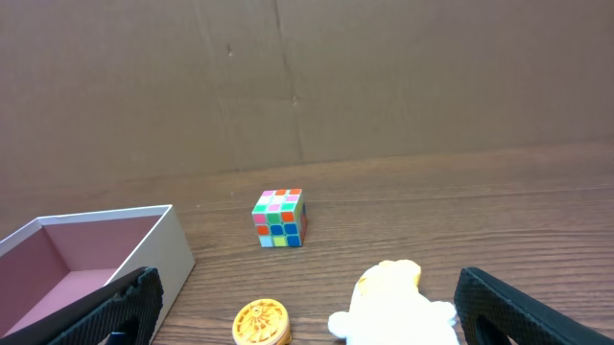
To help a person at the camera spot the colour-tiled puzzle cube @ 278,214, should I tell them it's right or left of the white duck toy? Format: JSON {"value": "left"}
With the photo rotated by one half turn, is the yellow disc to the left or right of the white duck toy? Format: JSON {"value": "right"}
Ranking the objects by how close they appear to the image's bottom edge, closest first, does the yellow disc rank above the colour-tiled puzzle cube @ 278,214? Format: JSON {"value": "yes"}
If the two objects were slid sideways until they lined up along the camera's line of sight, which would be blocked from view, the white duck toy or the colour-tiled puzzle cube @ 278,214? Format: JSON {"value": "the colour-tiled puzzle cube"}
